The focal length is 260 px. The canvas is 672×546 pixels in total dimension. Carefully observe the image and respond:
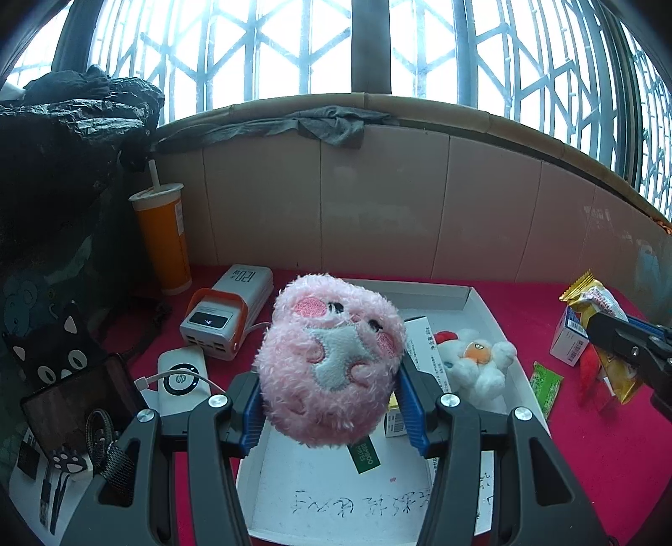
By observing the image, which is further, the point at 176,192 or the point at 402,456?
the point at 176,192

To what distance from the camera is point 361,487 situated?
0.158 meters

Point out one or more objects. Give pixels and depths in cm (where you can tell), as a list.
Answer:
- dark bag (63, 167)
- phone (80, 403)
- white plush (479, 365): 20.1 cm
- white cardboard tray (482, 311): 30.5 cm
- orange drink cup (161, 239): 31.5 cm
- pink plush toy (331, 357): 8.7 cm

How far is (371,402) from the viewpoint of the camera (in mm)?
85

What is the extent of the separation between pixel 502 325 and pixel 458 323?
7.8 cm

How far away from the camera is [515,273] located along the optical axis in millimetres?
431

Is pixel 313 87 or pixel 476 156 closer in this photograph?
pixel 476 156

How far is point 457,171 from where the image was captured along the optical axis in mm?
350

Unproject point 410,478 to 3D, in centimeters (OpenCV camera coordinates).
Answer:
(6.3, 16.2, 16.2)

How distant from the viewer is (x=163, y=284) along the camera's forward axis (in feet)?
1.167

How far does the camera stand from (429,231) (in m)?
0.405

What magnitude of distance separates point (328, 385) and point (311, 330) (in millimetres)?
21

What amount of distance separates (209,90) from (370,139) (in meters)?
0.481

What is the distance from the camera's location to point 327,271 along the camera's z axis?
45.2 cm

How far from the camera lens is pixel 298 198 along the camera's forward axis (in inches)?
15.24

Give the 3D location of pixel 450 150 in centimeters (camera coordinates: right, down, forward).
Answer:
(18.2, -20.6, 33.5)

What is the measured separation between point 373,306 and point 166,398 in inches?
9.12

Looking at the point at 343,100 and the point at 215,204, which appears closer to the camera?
the point at 343,100
